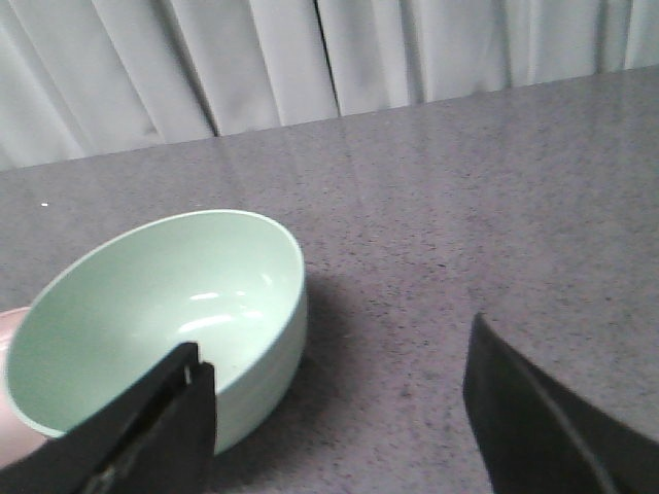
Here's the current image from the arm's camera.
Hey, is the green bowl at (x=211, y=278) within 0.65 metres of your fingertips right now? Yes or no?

yes

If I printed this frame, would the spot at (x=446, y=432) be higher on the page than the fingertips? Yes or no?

no

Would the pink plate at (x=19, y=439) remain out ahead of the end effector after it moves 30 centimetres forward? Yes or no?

no

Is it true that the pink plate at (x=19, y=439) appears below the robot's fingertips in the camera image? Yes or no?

yes

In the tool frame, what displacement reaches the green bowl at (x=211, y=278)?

0.102 metres left, 0.113 metres down and 0.288 metres forward

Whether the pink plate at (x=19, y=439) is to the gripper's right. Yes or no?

no

